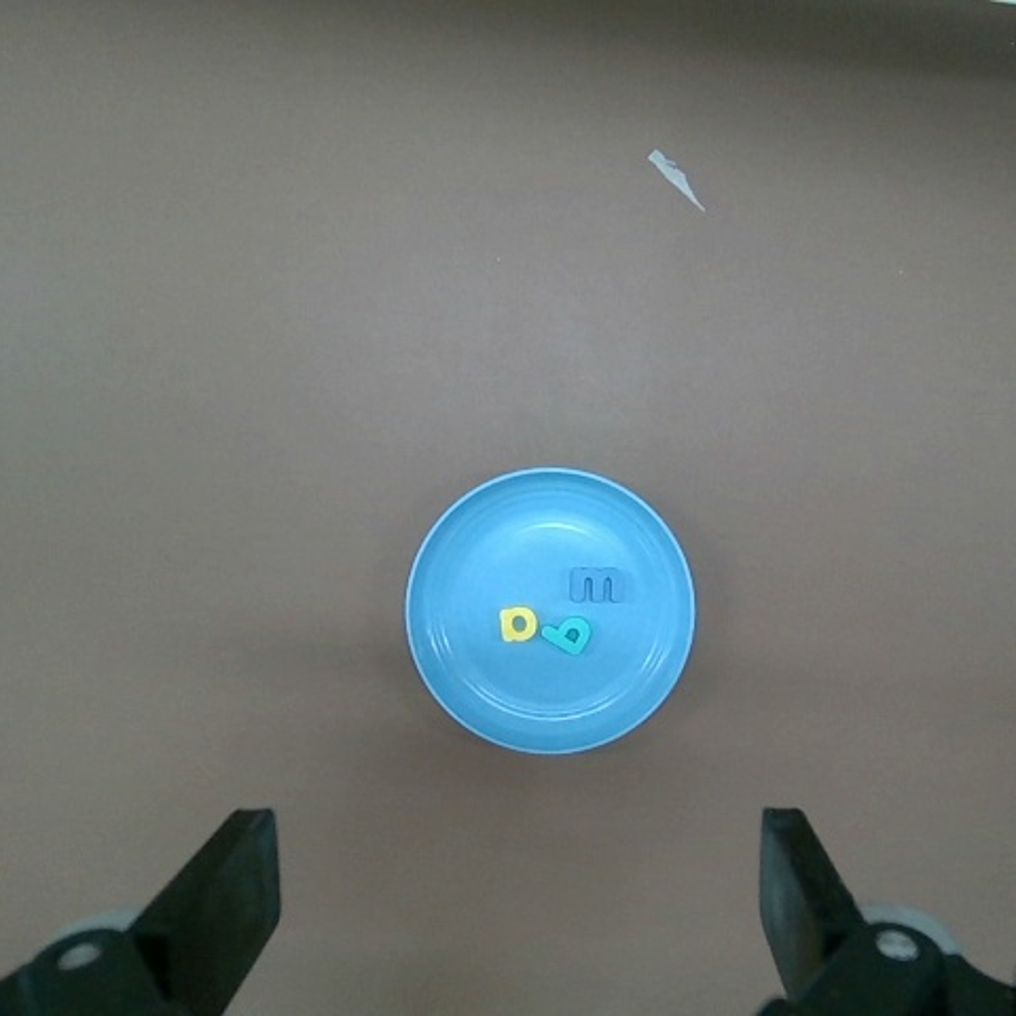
Could you tell me the width of the blue plate at x=551, y=587? (in cm) about 19.6 centimeters
